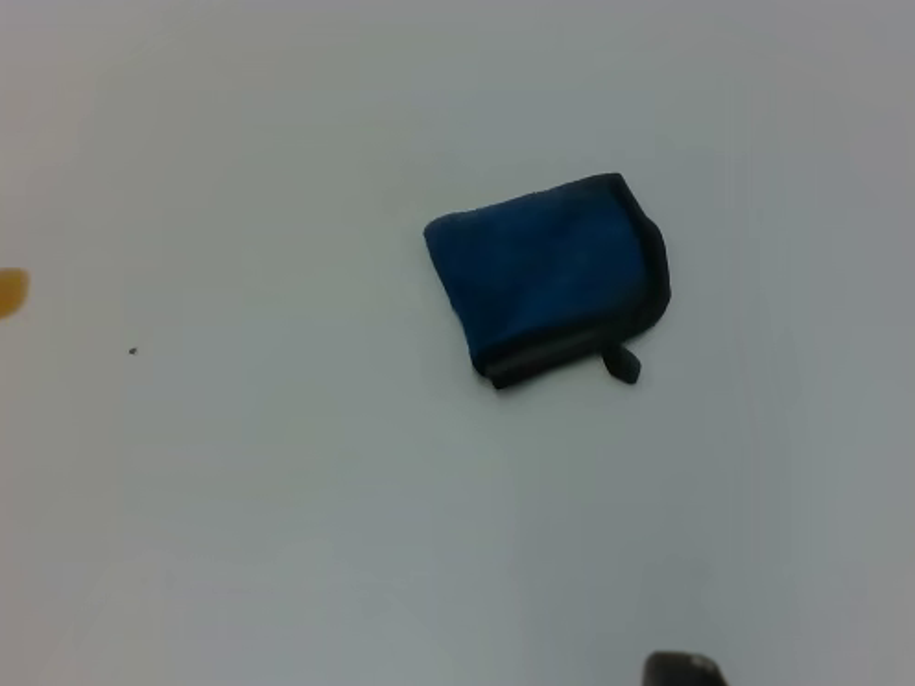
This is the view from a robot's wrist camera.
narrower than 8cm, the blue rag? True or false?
false

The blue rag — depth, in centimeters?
57.2

